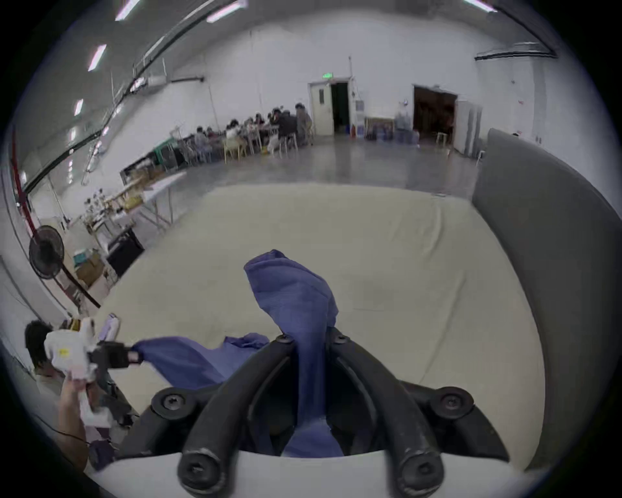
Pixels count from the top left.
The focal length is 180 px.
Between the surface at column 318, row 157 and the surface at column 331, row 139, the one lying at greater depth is the surface at column 331, row 139.
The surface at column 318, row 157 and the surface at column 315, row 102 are 342 cm apart.
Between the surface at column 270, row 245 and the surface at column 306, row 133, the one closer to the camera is the surface at column 270, row 245.
